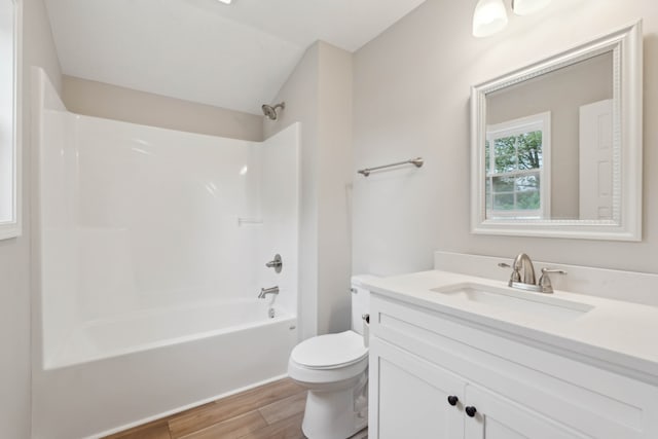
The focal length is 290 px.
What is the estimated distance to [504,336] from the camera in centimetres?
82

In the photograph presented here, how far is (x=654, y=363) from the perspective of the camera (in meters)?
0.58

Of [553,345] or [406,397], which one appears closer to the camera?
[553,345]

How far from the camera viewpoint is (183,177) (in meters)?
2.58

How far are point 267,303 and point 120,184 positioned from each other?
5.08ft

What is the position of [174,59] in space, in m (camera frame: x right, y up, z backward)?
(-1.19, 1.23, -2.25)

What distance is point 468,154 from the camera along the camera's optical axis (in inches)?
59.7

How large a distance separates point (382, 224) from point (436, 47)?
43.3 inches

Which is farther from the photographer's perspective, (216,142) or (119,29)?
(216,142)

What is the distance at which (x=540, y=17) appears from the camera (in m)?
1.25

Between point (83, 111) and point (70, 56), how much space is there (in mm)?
381

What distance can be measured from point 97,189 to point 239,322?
158 cm

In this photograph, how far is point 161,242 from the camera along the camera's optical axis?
2.47 meters

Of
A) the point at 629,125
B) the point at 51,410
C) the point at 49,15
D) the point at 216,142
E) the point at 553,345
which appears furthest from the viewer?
the point at 216,142

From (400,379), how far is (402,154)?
1289 millimetres

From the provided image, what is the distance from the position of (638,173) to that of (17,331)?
8.33 feet

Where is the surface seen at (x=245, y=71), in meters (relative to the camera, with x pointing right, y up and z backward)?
(-0.70, 1.24, -2.46)

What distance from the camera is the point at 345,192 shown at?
2248mm

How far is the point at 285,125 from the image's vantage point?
2.58 meters

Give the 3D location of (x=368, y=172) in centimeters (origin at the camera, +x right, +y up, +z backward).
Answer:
(28, 34, -209)

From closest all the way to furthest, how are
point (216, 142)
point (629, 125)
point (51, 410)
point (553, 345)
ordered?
point (553, 345), point (629, 125), point (51, 410), point (216, 142)

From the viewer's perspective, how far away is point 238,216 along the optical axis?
2824 mm

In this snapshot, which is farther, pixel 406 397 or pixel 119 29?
pixel 119 29
